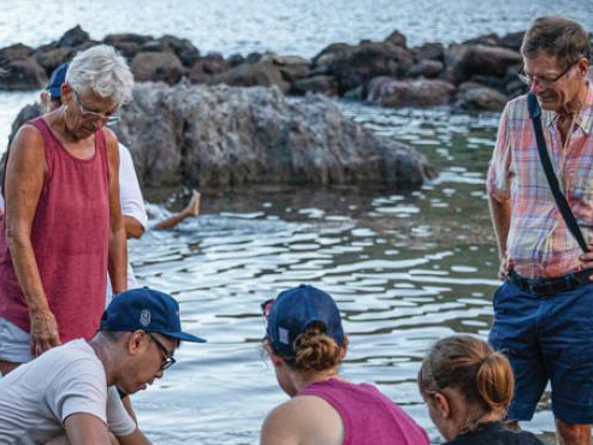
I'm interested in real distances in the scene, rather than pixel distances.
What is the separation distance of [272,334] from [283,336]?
4cm

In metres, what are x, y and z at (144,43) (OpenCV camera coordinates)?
(-4.71, -5.54, 45.85)

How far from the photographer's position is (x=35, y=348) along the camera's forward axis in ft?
20.5

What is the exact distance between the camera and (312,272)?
15.1 m

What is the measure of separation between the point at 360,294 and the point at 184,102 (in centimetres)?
793

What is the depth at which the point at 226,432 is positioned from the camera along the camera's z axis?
9.67 metres

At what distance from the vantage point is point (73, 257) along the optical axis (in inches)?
252

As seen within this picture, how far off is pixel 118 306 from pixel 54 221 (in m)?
1.03

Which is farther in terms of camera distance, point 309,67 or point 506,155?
point 309,67

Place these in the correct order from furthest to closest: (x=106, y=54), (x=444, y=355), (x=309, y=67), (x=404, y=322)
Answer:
(x=309, y=67)
(x=404, y=322)
(x=106, y=54)
(x=444, y=355)

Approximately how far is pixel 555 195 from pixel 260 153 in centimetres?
1511

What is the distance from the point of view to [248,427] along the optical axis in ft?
31.9

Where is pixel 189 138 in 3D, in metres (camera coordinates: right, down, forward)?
(-1.52, -1.19, 20.96)

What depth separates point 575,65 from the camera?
6049mm

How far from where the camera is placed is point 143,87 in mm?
21460

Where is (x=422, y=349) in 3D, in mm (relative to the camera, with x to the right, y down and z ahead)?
(995, 1003, 11652)

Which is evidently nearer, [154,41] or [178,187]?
[178,187]

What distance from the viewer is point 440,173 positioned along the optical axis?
2237cm

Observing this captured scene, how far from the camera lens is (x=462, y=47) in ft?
123

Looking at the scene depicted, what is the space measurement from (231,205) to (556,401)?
13.4 metres

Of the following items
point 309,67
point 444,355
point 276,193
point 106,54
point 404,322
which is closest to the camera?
point 444,355

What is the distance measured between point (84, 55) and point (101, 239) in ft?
2.85

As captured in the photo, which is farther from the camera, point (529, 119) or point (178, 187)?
point (178, 187)
